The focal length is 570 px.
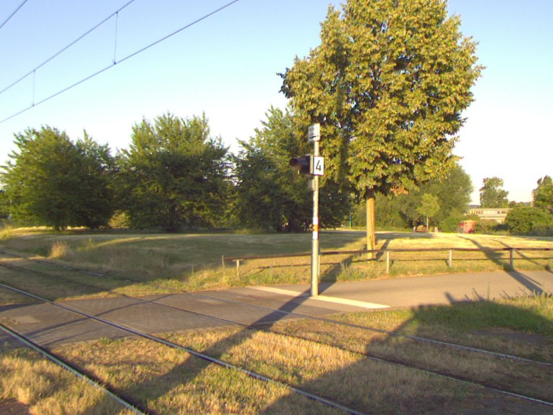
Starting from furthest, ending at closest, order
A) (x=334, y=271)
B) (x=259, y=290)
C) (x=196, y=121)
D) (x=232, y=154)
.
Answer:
(x=196, y=121) → (x=232, y=154) → (x=334, y=271) → (x=259, y=290)

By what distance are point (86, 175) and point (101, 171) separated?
7.57ft

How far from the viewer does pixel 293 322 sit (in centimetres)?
924

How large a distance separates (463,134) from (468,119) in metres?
2.58

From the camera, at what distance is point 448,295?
486 inches

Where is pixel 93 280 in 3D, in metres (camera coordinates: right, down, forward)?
(-4.89, 1.86, 15.09)

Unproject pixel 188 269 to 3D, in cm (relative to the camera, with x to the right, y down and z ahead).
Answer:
(-271, 181, 1736)

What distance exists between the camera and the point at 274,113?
4557cm

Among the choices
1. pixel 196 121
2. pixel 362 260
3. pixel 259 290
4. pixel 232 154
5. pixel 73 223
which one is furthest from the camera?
pixel 73 223

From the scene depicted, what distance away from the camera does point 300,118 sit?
1725 centimetres

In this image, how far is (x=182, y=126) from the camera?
155ft

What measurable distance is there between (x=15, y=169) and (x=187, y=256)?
33252 millimetres

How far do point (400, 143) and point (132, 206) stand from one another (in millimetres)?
30701

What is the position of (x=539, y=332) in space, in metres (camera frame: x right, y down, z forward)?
(3.72, 1.71, 8.27)

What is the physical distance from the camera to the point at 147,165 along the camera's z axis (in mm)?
44272

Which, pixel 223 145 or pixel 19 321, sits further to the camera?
pixel 223 145

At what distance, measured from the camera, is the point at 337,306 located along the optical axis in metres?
10.7

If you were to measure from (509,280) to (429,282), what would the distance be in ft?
7.00

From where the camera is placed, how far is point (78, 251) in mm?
22825

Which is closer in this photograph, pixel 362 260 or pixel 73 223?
pixel 362 260

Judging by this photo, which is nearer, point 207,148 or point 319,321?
point 319,321

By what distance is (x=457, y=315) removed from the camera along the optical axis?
9.49 metres

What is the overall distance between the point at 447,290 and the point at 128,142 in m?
37.6
